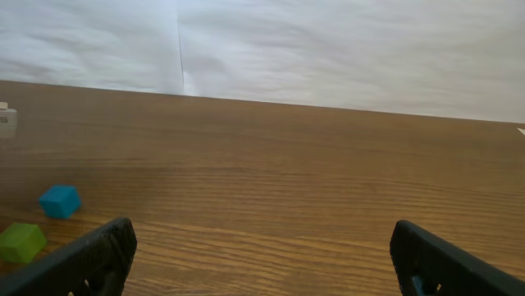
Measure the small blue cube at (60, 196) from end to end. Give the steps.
Actual span ≈ 3.9 cm
Opposite edges: (60, 185), (60, 218)
Span in the image = 218 - 185 = 33 px
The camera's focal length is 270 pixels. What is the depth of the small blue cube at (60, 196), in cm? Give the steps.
Depth = focal length * actual span / span in the image = 270 * 3.9 / 33 = 31.9 cm
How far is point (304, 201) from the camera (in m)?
0.359
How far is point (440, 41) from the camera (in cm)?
52.8
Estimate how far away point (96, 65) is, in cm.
63.0
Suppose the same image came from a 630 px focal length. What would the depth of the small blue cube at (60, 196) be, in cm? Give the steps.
Depth = focal length * actual span / span in the image = 630 * 3.9 / 33 = 74.5 cm
